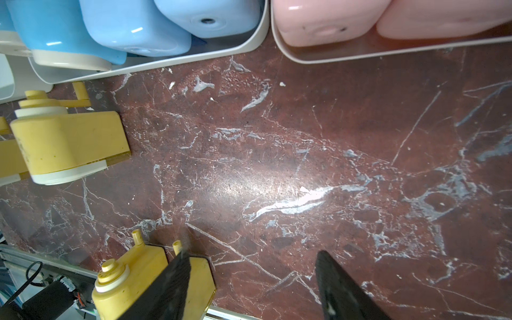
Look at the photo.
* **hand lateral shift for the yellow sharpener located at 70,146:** 19 cm left
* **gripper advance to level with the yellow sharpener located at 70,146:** 11 cm
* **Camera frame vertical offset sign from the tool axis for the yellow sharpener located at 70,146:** up
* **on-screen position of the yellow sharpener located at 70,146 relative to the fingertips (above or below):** above
